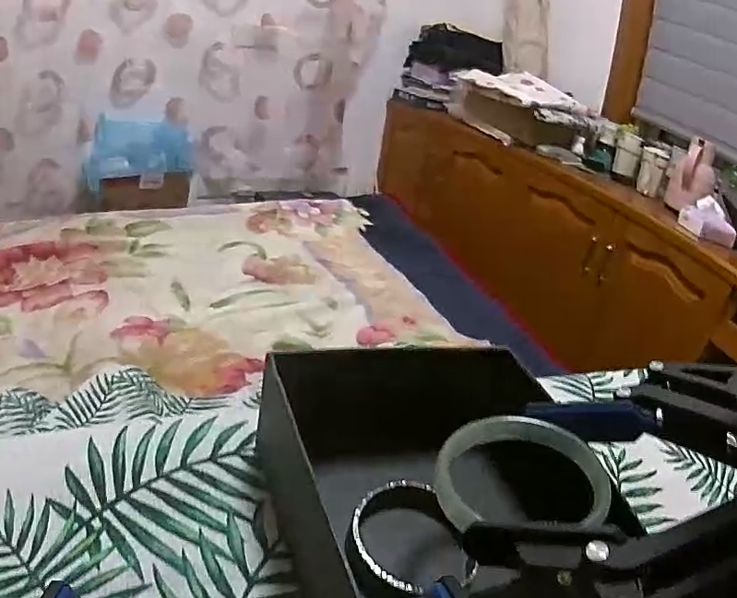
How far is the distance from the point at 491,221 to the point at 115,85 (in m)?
1.33

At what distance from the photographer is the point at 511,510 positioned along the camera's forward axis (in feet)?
0.86

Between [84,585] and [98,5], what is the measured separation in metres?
1.95

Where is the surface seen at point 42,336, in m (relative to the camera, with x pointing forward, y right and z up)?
(0.776, -0.499, -0.039)

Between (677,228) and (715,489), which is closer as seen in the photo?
(715,489)

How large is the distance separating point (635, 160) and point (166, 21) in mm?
1594

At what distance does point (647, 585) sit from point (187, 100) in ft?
6.76

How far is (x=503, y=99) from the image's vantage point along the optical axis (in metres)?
1.71

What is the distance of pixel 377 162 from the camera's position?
2383 millimetres

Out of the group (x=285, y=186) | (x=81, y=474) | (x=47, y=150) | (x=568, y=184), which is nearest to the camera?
(x=81, y=474)

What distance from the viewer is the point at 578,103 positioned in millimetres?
1787

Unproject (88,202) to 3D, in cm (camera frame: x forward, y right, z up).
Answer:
(180.8, -95.0, 38.3)

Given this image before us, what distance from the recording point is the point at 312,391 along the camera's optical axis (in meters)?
0.25

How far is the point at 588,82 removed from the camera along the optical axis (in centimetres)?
191.6

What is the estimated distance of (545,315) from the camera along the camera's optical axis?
5.450 feet

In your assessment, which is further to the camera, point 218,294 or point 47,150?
point 47,150

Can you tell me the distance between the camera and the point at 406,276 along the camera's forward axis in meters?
1.21

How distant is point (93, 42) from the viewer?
5.362 ft

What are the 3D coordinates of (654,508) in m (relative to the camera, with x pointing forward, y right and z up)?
(0.294, 0.177, -0.111)

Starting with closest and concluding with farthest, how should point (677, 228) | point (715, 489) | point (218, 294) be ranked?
1. point (715, 489)
2. point (218, 294)
3. point (677, 228)

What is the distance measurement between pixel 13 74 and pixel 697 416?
2.00 meters

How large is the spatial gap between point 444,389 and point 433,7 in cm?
227.0
